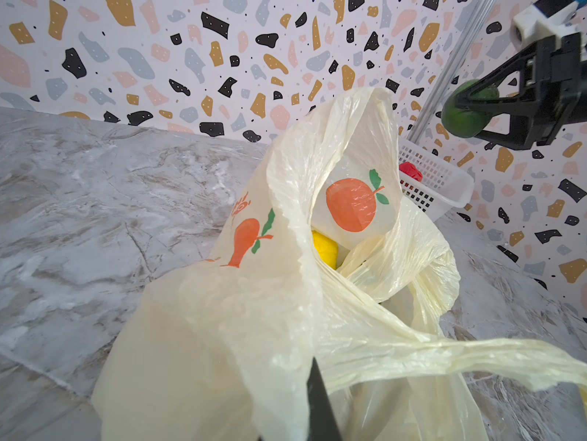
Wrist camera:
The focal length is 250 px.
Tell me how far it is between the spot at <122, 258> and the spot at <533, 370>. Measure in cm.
36.7

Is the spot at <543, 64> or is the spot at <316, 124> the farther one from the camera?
spot at <543, 64>

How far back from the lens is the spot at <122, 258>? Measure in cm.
29.6

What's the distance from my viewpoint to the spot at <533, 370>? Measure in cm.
11.1

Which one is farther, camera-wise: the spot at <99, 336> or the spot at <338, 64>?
spot at <338, 64>

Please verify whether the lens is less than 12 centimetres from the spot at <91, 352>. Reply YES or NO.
NO

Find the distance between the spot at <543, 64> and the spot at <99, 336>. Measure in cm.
49.5

